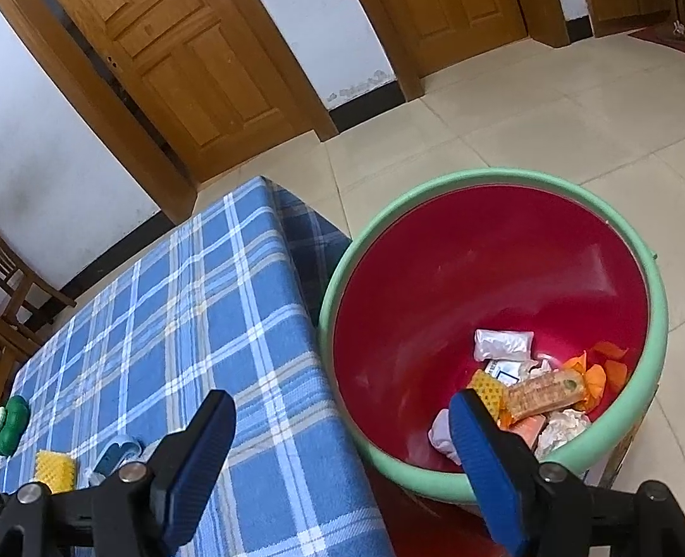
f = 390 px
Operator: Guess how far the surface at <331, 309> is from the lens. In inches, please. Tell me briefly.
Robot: Maybe 11.7 in.
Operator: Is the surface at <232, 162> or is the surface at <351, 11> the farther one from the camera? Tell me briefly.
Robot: The surface at <232, 162>.
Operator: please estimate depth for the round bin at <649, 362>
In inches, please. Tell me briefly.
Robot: About 5.7 in.
